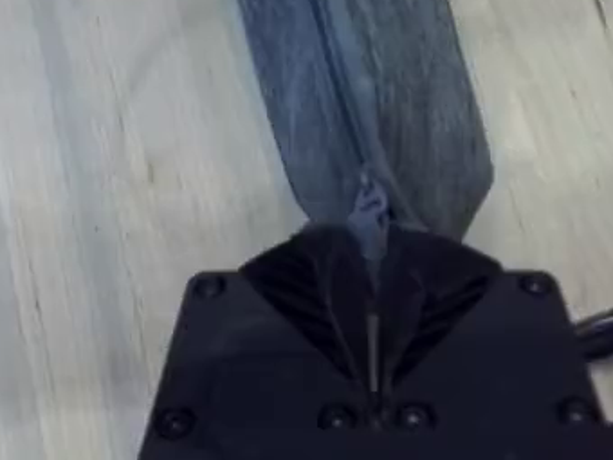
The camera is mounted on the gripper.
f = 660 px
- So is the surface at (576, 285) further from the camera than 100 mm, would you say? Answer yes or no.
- yes
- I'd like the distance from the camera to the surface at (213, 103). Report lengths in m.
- 0.300 m
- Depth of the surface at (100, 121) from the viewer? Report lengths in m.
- 0.309 m
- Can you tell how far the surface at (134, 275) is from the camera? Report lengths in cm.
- 29.9 cm
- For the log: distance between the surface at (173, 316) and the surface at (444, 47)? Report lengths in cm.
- 16.0 cm
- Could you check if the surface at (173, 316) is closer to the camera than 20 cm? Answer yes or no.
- no
